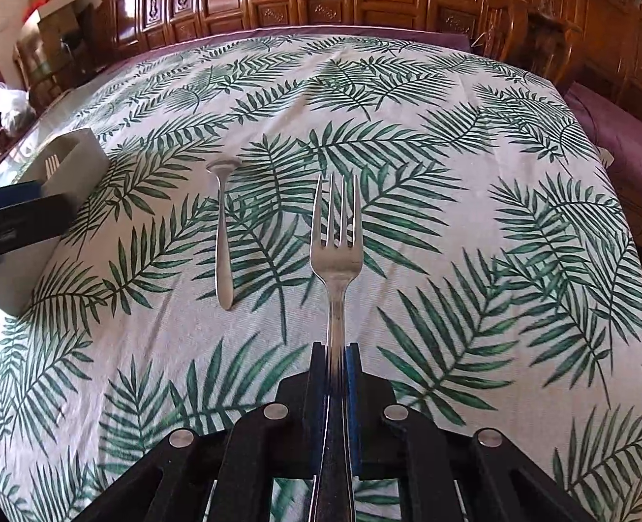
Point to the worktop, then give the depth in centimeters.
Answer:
(508, 193), 19.8 centimeters

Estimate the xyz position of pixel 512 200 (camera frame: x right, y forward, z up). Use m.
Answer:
(0.144, 0.193, 0.048)

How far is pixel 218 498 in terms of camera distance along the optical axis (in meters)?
0.044

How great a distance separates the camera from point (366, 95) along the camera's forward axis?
28.8 cm

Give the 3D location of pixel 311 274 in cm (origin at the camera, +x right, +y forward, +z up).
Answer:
(-0.6, 17.2, -0.8)

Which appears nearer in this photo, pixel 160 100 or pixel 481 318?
pixel 481 318

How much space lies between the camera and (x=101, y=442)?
12.2 cm

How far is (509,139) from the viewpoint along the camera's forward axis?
0.779 ft

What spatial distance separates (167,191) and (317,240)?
0.511 ft

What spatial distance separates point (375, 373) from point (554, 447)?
0.369ft

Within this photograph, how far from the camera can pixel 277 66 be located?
0.363 meters

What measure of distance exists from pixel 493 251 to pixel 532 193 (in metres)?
0.082

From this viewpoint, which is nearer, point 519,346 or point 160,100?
point 519,346

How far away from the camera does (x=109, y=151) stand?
0.961 ft

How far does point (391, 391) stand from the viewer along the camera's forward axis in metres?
0.090

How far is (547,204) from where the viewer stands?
19.0 centimetres

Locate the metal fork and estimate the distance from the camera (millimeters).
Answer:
[334, 261], 151 millimeters

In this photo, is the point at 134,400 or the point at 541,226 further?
the point at 541,226

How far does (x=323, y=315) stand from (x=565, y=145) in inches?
12.76
